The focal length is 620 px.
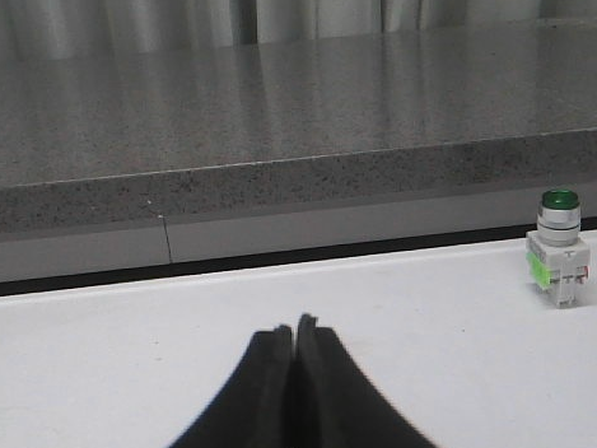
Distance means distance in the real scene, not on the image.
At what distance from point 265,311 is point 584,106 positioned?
1.132 ft

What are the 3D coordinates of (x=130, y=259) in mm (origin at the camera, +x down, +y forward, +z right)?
(30, 536, -145)

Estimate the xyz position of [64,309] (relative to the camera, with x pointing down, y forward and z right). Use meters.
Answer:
(0.069, 0.500, -0.188)

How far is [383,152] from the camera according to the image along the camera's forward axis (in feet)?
1.656

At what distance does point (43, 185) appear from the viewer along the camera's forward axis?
0.489 metres

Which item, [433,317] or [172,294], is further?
[172,294]

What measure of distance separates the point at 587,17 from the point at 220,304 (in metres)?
0.857

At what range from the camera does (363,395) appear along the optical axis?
3.63 inches

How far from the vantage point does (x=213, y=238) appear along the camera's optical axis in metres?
0.534

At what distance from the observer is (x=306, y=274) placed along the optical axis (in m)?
0.525

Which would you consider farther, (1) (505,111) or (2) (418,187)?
(1) (505,111)

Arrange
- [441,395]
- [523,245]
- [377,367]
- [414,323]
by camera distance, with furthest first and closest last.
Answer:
[523,245] > [414,323] > [377,367] > [441,395]

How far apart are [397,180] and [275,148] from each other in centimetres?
10.6

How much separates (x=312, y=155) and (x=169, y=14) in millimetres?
673

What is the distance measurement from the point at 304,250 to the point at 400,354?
16.2cm

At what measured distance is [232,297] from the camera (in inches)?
19.67

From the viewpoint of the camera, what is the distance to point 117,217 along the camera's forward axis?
508 millimetres

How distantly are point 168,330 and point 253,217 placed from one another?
120 mm

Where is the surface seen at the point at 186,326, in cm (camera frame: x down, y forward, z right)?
(7.7, 46.6, -8.4)

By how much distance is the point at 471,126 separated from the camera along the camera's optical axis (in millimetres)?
542

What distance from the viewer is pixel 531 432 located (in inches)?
13.76

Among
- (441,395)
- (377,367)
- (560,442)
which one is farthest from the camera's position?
(377,367)

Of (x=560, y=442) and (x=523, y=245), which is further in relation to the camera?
(x=523, y=245)
